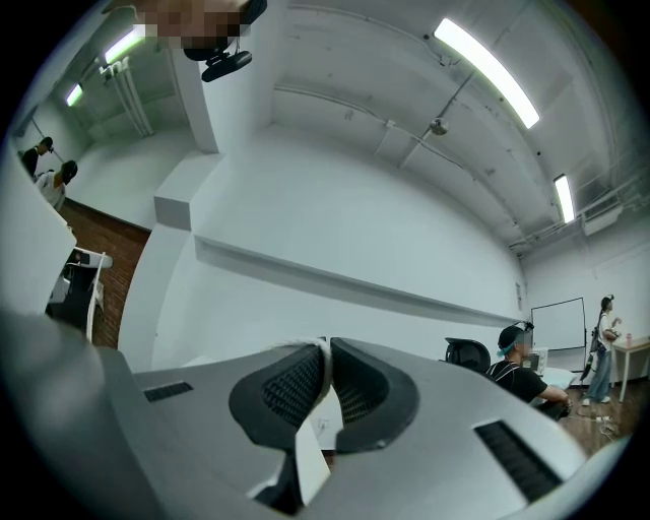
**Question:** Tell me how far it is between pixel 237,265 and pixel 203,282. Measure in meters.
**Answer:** roughly 0.296 m

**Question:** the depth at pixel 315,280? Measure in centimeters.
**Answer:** roughly 118.6 cm

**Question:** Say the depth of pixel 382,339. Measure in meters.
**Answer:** roughly 1.174 m

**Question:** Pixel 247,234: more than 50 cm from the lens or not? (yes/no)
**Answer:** yes

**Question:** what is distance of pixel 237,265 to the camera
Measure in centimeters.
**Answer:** roughly 106.7 cm

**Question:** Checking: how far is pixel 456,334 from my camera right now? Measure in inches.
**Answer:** roughly 54.5 in

